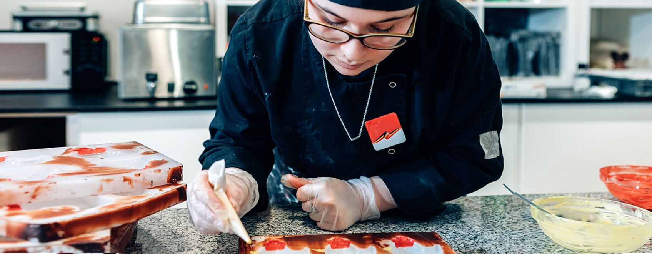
> What is the distance between the camera and the white piping bag (millimeters)? Digits only.
608
> So how far away from us is the clear plastic glove near 334,200 in this picture (millimeters)? Digits only.
698
> When you look at this photo, can you tell me which of the two, the metal spatula or the silver necklace chain, is positioned farther away from the camera that took it?
silver necklace chain
